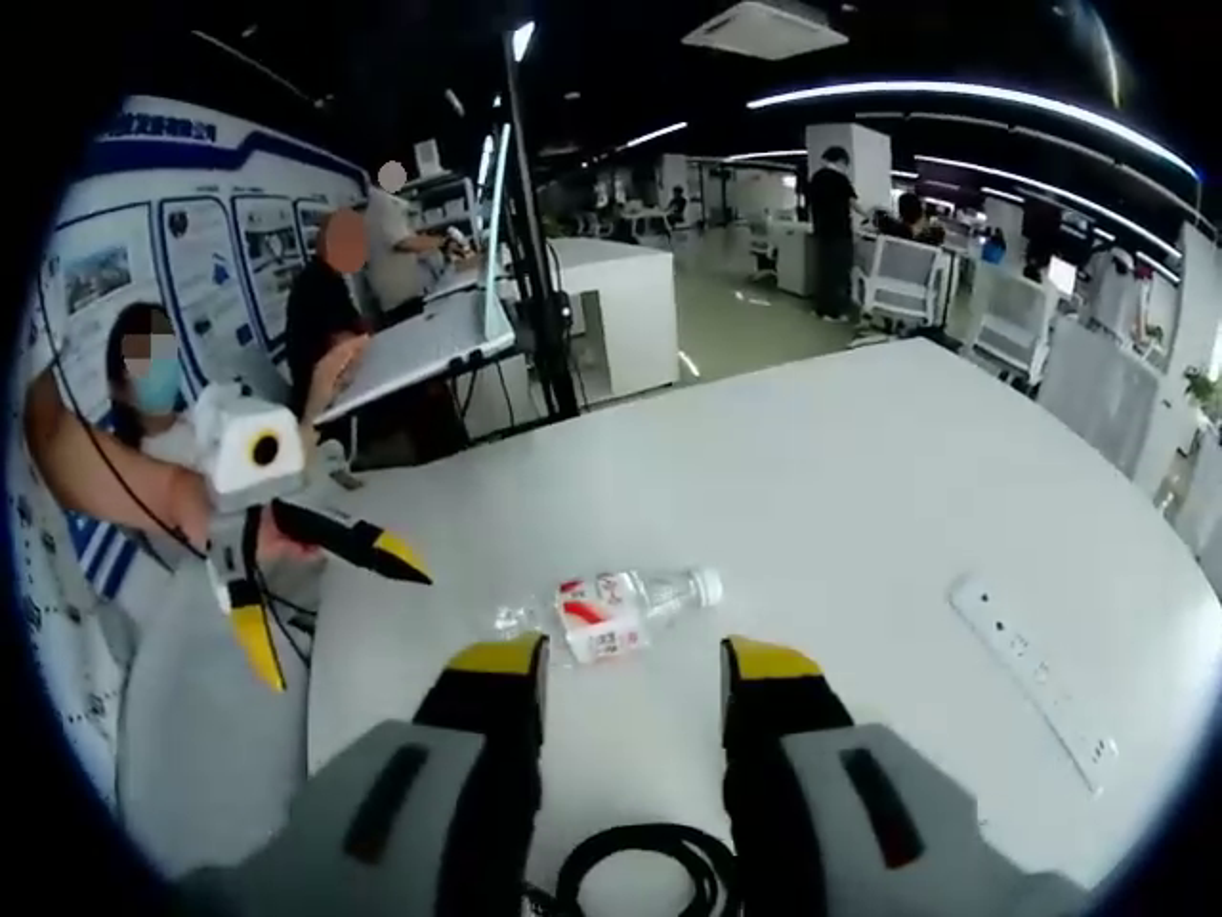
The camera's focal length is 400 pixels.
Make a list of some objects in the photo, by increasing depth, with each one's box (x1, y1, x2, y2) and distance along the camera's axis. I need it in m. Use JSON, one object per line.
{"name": "clear plastic bottle", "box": [495, 567, 724, 663], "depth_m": 0.248}
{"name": "white office chair", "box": [853, 235, 949, 325], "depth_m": 1.870}
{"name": "white office chair", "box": [748, 216, 777, 281], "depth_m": 3.868}
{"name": "white office chair", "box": [577, 212, 600, 237], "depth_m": 4.803}

